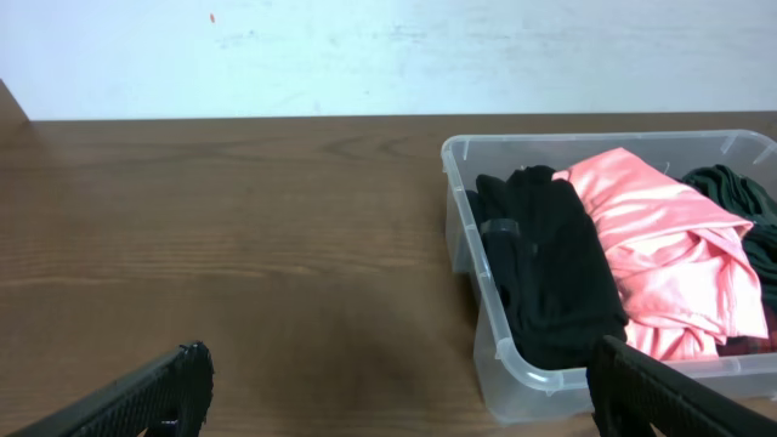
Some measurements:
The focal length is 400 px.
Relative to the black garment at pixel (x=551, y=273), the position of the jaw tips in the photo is lower.
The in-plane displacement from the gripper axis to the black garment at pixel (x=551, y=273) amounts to 13.7 centimetres to the right and 11.7 centimetres down.
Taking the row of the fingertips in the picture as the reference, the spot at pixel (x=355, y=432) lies below it.
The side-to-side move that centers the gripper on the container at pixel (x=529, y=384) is 8.9 centimetres to the right.
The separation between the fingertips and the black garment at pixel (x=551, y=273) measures 27.7 centimetres.
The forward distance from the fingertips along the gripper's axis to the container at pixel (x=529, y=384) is 10.7 centimetres.
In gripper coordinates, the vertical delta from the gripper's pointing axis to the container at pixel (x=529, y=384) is 13.2 centimetres down.
